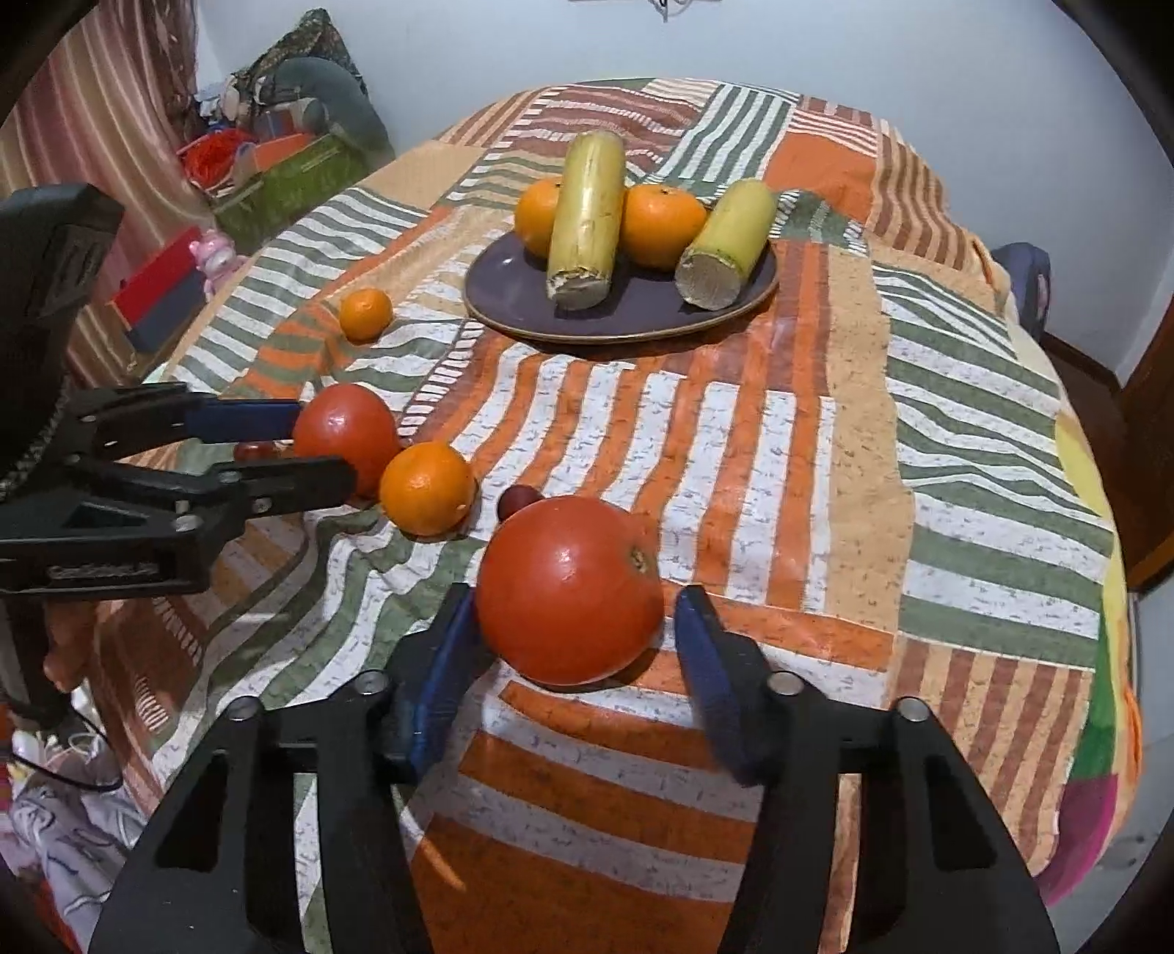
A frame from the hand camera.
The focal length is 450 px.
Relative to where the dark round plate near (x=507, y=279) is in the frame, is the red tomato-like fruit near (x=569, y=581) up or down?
down
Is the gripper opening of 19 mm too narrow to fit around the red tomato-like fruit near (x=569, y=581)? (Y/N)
Y
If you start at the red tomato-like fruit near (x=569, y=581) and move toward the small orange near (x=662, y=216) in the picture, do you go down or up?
up
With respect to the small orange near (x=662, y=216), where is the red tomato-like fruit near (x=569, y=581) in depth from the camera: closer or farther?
closer
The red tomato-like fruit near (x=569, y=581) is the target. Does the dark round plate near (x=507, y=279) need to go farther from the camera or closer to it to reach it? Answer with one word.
closer
